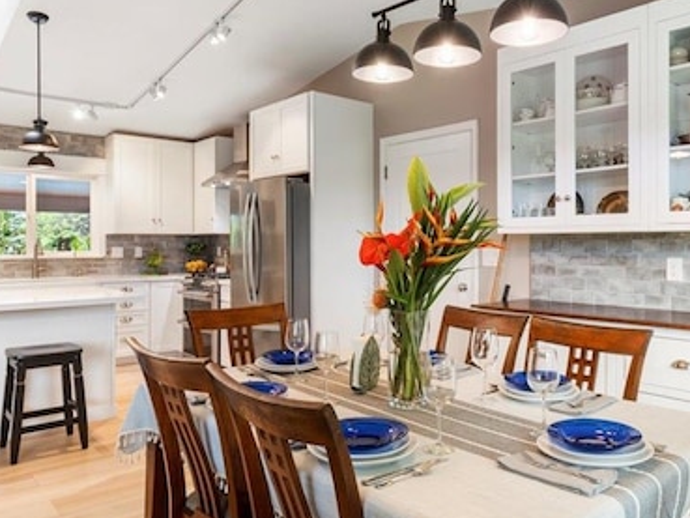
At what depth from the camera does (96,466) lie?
11.5ft

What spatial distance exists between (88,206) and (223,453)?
578 centimetres

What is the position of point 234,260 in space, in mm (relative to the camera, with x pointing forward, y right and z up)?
(4964, -888, -9)

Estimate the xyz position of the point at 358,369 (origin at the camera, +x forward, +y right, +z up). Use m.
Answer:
(1.84, 0.05, -0.34)

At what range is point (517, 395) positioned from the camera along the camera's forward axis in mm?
1732

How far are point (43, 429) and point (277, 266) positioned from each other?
173 centimetres

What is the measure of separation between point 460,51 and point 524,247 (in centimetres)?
199

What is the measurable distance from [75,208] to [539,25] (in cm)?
606

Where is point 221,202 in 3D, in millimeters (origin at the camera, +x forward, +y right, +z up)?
(6498, -1305, 618)

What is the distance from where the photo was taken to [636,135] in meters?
2.69

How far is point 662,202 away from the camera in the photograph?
8.57ft

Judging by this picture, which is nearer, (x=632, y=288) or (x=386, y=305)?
(x=386, y=305)

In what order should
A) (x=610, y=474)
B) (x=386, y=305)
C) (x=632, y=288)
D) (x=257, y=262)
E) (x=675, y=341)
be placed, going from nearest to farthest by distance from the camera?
(x=610, y=474) → (x=386, y=305) → (x=675, y=341) → (x=632, y=288) → (x=257, y=262)

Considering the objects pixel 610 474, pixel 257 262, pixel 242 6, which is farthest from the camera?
pixel 257 262

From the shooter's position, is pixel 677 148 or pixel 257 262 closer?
pixel 677 148

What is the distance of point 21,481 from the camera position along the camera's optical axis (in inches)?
132

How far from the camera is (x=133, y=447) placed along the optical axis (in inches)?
80.9

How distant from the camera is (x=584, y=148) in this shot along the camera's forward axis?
118 inches

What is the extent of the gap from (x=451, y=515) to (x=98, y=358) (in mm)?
3677

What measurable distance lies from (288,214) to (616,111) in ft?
7.94

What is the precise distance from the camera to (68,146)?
646 cm

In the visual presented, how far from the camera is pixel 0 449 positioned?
384 centimetres

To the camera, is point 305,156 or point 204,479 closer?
point 204,479
